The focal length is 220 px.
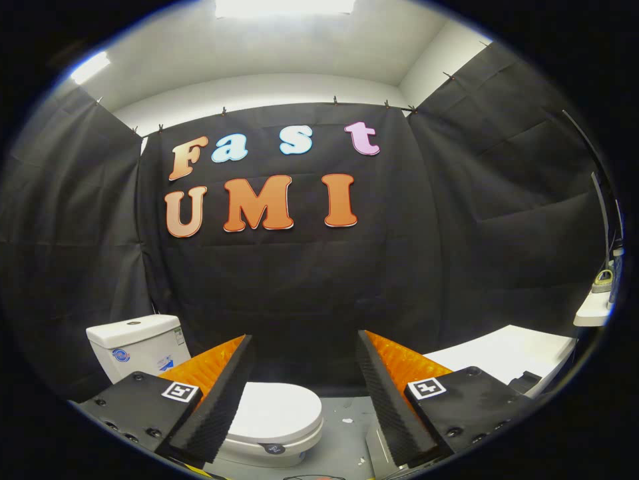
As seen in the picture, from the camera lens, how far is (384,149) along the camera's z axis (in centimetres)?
131.8

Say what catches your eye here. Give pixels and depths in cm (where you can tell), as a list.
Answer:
- small white shelf [594, 310]
- white tank [136, 341]: 39.0 cm

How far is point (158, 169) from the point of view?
1319mm

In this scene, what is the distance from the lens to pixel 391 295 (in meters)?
1.18

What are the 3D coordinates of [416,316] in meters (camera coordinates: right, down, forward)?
(0.594, 0.519, 1.153)

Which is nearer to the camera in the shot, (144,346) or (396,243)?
(144,346)

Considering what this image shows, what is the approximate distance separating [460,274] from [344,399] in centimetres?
116.0

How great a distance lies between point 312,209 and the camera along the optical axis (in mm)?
1246

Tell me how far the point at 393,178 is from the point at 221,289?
132.7 cm

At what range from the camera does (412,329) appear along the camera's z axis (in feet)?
3.74

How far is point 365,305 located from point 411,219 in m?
0.64

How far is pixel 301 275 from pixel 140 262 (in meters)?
1.15

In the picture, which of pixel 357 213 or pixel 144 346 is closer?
pixel 144 346

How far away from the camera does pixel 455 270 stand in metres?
1.16

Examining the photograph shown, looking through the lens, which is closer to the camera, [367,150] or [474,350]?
[474,350]

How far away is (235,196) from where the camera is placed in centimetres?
125.1

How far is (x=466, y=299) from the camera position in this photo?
110.0 centimetres

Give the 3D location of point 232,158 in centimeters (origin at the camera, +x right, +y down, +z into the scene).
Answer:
(-58.0, -64.4, 130.4)
